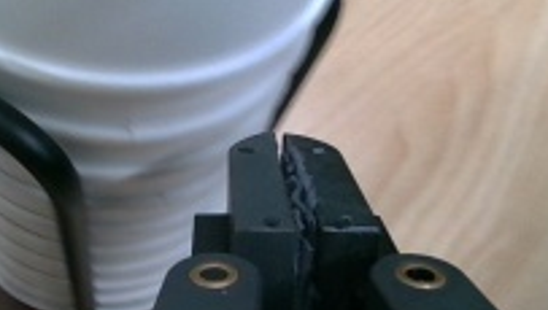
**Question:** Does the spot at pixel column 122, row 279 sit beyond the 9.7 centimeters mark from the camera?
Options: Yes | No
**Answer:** Yes

